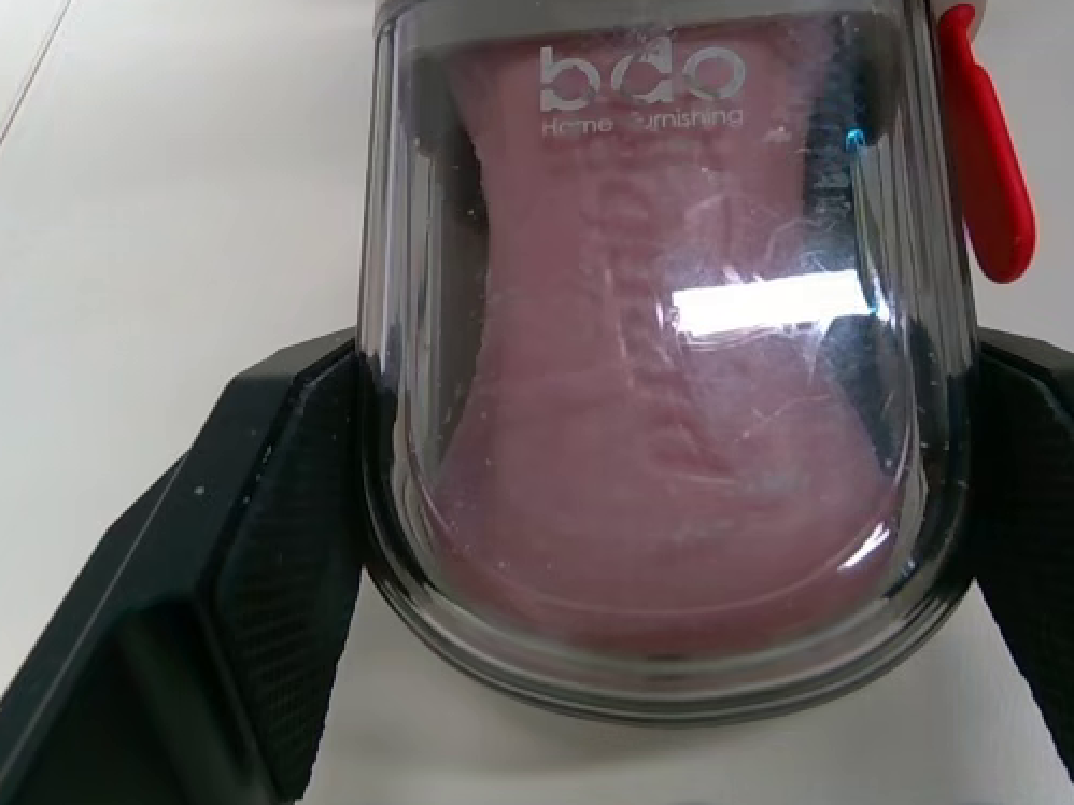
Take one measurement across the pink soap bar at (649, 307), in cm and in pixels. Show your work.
Real span: about 6.0 cm
Endpoints: (628, 36), (676, 654)
Apparent span = sqrt((676 - 628)^2 + (654 - 36)^2) = 620 px
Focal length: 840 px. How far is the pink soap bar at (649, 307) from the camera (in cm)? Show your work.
Distance from the camera = focal length * real span / apparent span = 840 * 6.0 / 620 = 8.1 cm
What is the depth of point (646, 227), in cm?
8.3
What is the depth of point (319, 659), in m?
0.08
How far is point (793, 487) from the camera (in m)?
0.07
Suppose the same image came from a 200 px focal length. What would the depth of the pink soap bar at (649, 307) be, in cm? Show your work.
Distance from the camera = focal length * real span / apparent span = 200 * 6.0 / 620 = 1.9 cm
